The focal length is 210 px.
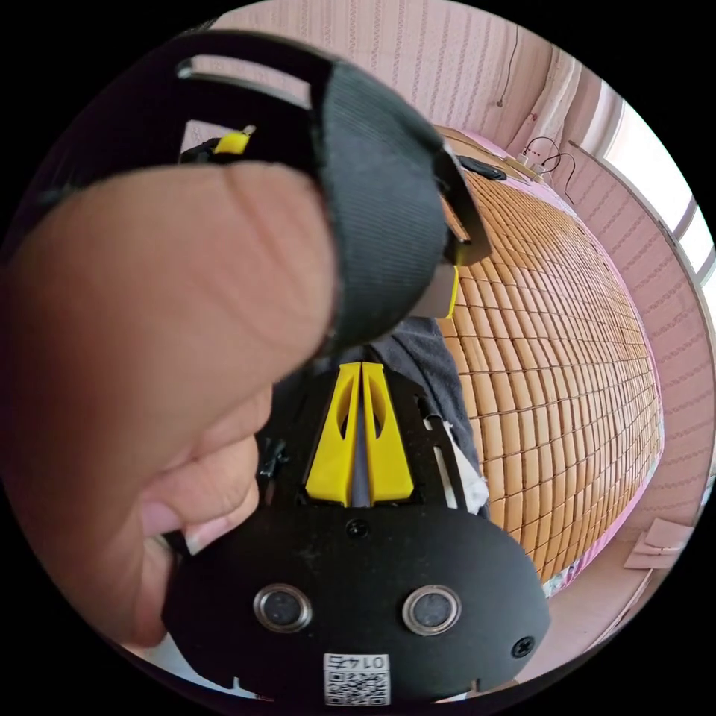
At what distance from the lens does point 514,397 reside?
18.1 centimetres

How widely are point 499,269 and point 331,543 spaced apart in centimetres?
34.6

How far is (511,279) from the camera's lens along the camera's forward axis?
23.9cm

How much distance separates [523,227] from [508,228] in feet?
0.214

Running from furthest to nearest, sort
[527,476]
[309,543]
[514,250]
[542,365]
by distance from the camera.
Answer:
[514,250] > [542,365] > [527,476] > [309,543]

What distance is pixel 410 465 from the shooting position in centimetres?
6.4

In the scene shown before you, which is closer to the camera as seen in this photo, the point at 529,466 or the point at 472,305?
the point at 529,466

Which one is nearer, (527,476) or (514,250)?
(527,476)

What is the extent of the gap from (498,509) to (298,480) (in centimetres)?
20.4

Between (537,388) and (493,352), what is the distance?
0.234 ft

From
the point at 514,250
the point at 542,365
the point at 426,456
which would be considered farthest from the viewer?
the point at 514,250

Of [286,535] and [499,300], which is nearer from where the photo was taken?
[286,535]

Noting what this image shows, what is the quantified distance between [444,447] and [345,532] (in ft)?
0.149

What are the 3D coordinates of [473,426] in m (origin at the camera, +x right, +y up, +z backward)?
(0.108, -0.057, -0.170)

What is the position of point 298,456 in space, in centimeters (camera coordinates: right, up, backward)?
(-2.0, -3.2, -6.7)

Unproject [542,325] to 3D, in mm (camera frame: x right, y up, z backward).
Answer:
(255, 53, -217)

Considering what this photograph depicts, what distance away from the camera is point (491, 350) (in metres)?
0.200

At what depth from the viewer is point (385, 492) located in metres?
0.057

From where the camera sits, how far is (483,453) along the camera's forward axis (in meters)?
0.163

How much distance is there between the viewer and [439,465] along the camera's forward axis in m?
0.063

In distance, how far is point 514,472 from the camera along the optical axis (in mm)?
156

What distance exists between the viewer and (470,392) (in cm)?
18.1

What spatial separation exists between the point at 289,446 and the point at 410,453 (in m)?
0.043
